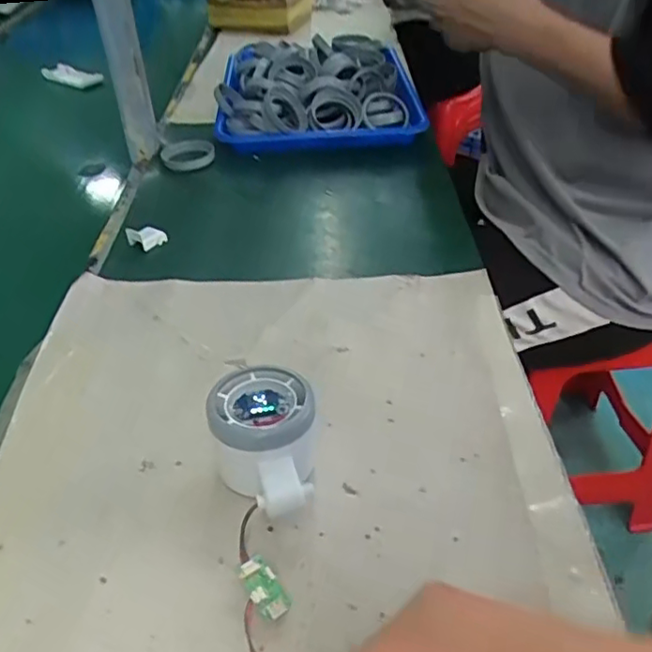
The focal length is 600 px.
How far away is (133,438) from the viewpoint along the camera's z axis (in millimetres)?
383

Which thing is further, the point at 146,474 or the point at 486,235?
the point at 486,235

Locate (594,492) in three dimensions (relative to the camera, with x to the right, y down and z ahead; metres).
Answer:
(0.488, 0.302, 1.101)

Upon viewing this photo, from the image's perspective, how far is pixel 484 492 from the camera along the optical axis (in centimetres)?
34.5

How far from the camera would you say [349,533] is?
32.5 cm

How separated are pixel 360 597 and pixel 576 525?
0.12 metres

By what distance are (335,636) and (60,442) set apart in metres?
0.21

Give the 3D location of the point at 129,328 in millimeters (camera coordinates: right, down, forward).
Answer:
(-151, 2, 464)

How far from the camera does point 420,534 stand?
0.33 metres

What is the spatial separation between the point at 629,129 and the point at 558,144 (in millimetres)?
78

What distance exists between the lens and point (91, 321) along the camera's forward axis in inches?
18.23

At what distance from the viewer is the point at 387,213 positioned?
24.11 inches

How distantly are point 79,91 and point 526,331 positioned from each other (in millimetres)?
806

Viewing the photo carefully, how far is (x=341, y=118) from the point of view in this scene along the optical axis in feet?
2.45

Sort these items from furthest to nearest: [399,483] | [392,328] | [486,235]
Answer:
[486,235]
[392,328]
[399,483]

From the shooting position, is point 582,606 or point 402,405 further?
point 402,405

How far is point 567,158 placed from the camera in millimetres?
708

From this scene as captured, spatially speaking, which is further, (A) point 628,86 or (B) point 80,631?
(A) point 628,86

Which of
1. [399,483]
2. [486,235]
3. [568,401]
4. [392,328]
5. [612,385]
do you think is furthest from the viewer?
[568,401]

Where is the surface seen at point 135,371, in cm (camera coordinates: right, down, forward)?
(-13.6, 3.2, 43.2)

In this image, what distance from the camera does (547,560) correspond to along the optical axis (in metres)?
0.31

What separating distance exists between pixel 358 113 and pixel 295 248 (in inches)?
8.34

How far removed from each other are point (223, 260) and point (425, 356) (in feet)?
1.10
